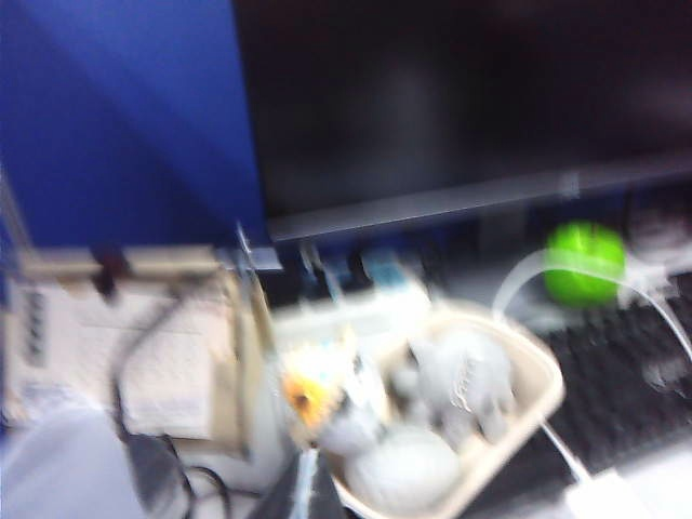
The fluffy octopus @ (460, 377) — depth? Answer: 333 mm.
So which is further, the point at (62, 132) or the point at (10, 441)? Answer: The point at (62, 132).
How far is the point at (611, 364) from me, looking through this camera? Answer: 421 mm.
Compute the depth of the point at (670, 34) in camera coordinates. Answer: 457 mm.
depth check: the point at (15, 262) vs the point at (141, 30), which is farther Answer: The point at (141, 30).
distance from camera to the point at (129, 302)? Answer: 384 mm.
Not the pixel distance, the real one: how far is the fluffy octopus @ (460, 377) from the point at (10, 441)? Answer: 347 mm.
